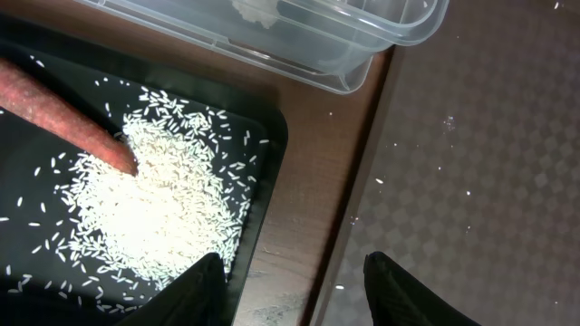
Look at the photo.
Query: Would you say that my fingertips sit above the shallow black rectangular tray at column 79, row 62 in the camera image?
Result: no
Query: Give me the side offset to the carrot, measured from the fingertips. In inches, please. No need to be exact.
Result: 7 left
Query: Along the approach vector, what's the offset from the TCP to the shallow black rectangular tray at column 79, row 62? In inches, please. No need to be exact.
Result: 6
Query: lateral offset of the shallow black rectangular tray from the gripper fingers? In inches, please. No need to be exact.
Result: 6 left
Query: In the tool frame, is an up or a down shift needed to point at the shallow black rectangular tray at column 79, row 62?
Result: up
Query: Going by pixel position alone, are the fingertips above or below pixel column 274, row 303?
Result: above
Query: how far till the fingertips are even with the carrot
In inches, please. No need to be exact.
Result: 4
